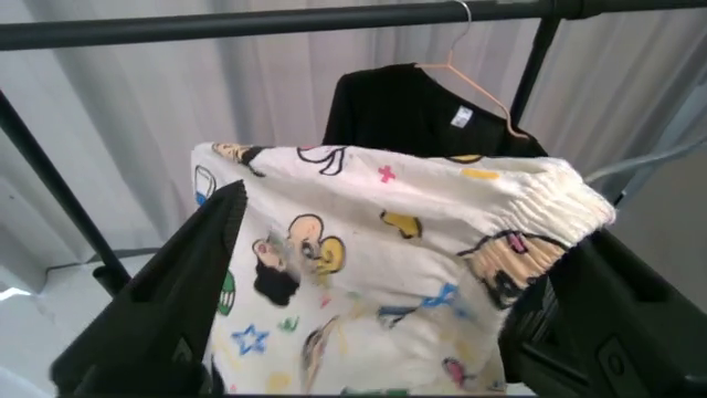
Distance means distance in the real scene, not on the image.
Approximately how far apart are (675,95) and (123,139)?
1.90 m

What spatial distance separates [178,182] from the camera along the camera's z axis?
1.28 metres

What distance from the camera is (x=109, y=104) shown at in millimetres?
1011

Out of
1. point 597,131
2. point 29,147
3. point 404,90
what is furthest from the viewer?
point 597,131

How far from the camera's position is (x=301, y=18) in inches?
15.94

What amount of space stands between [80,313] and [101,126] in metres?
0.77

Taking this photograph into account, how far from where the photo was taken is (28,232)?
1265mm

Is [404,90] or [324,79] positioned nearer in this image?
[404,90]

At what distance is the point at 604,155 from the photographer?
1.61 m

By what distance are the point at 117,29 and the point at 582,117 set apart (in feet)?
5.15

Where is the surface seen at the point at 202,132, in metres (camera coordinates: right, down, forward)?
(-0.477, -0.221, 1.158)

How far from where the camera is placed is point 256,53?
1.02 m

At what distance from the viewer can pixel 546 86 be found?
50.06 inches

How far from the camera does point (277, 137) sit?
4.173 ft

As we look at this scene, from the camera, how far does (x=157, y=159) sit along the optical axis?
1188 mm

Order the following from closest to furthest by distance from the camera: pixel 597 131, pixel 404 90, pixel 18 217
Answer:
pixel 404 90, pixel 18 217, pixel 597 131

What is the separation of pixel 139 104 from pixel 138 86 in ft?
0.19

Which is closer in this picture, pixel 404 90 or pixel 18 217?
pixel 404 90

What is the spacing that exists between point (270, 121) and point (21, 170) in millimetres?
780

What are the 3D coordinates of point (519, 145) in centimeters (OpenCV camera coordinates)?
(23.2, -7.6, 49.1)

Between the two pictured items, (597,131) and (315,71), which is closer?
(315,71)

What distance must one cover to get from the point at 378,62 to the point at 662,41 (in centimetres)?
96.7

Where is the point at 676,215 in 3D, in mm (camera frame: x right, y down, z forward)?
(1224, 55, 1330)
